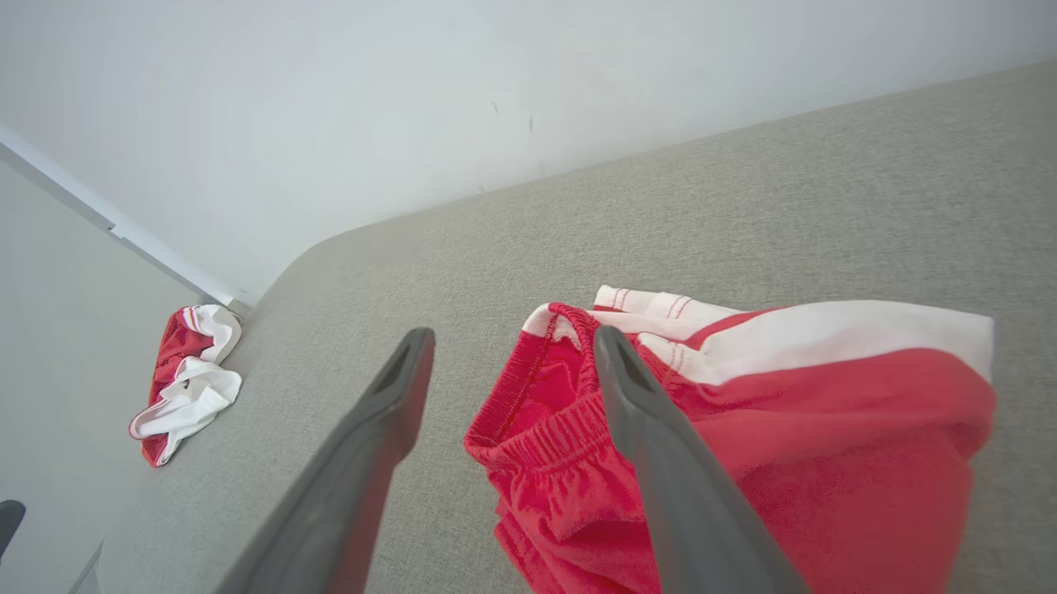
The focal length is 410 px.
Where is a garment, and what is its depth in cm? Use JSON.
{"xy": [192, 386], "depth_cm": 41.9}
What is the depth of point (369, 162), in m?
0.584
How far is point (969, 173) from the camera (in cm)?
18.3
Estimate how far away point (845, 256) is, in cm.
18.9
